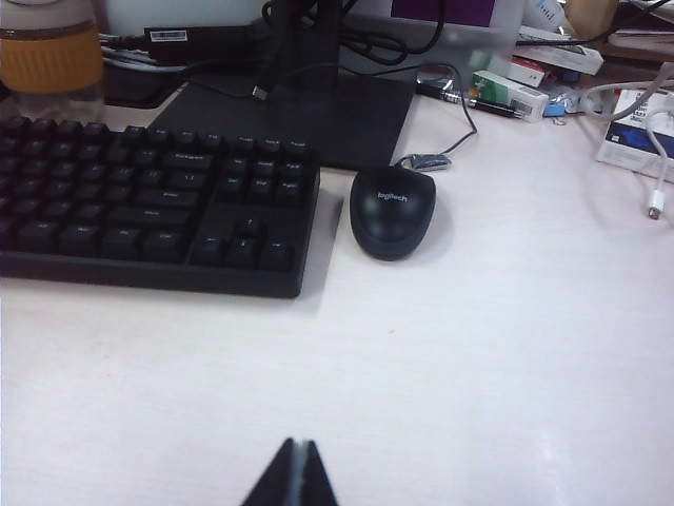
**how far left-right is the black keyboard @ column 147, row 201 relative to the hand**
Left by 11.2 centimetres

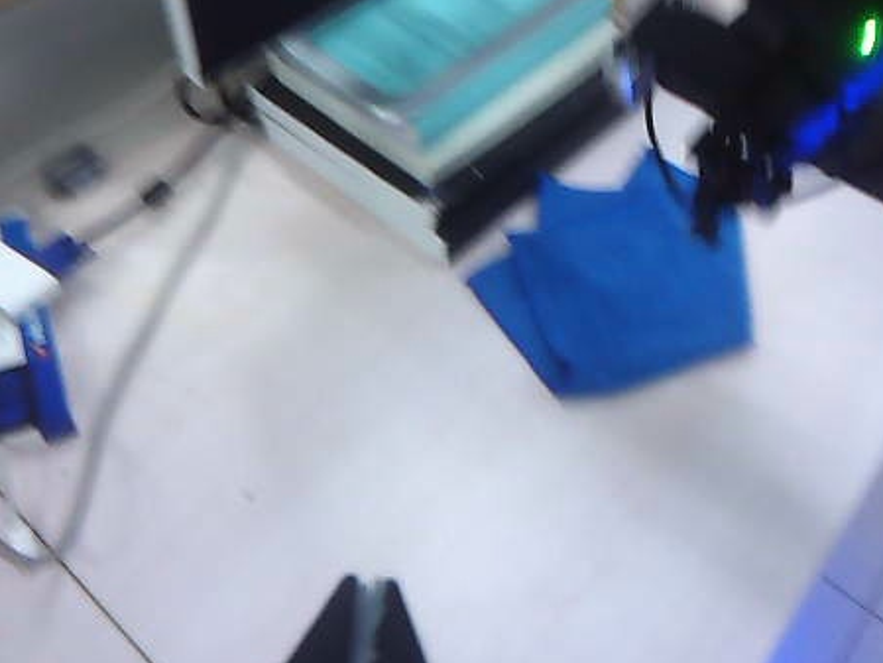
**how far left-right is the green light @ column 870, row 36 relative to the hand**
Right by 18.8 centimetres

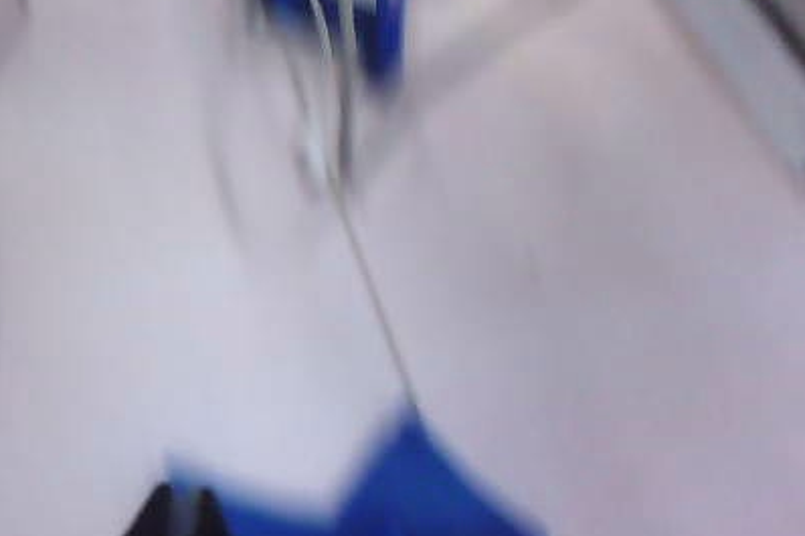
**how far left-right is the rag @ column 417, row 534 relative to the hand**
Right by 6.5 centimetres

